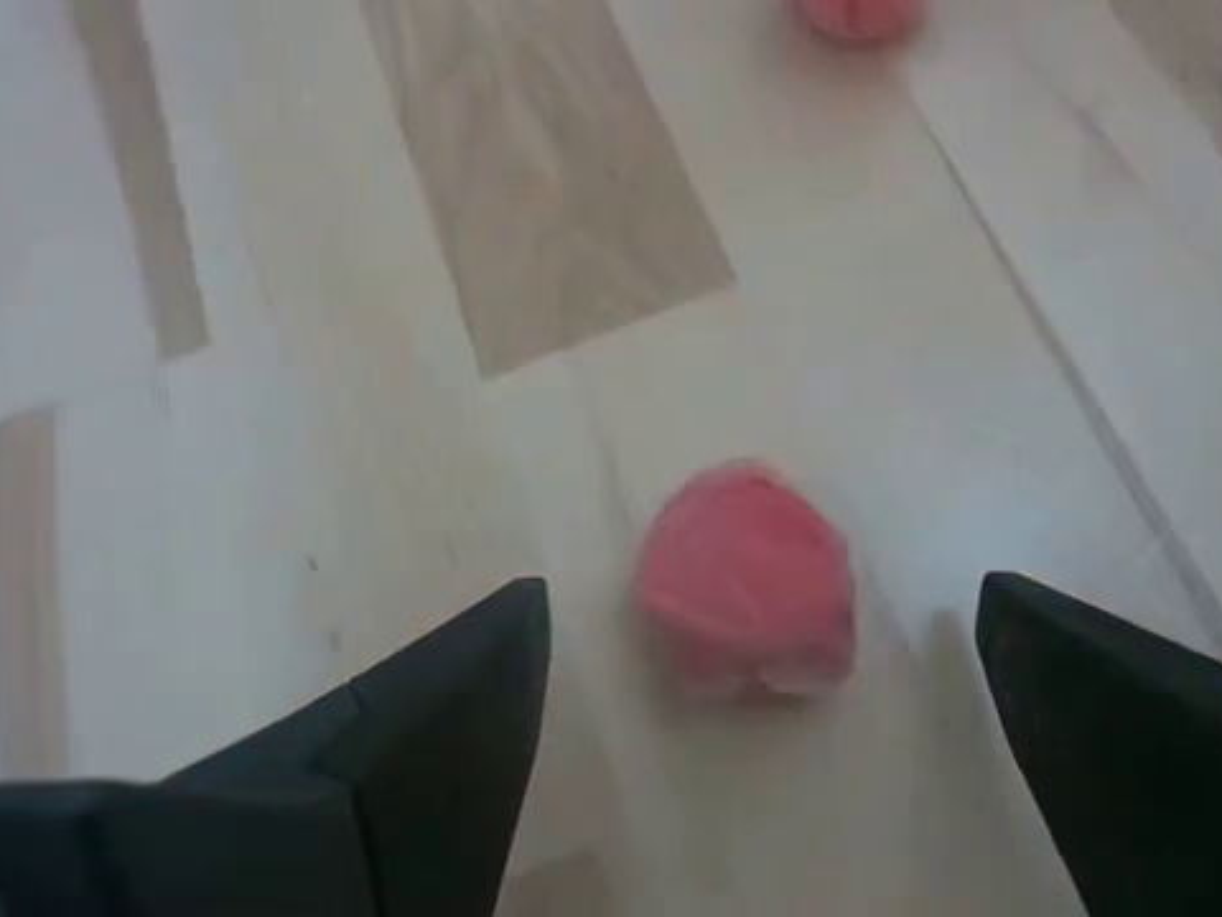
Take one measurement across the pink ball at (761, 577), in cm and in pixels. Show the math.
Physical span ≈ 2.8 cm
Edges: (637, 582), (850, 575)
Span in pixels = sqrt((850 - 637)^2 + (582 - 575)^2) = 213 px
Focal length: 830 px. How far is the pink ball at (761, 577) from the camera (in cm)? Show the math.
Distance from the camera = focal length * physical span / span in pixels = 830 * 2.8 / 213 = 10.9 cm
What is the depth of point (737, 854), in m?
0.114
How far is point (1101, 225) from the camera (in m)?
0.142
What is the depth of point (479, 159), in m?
0.155
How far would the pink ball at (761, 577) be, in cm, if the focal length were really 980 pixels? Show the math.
Distance from the camera = focal length * physical span / span in pixels = 980 * 2.8 / 213 = 12.9 cm
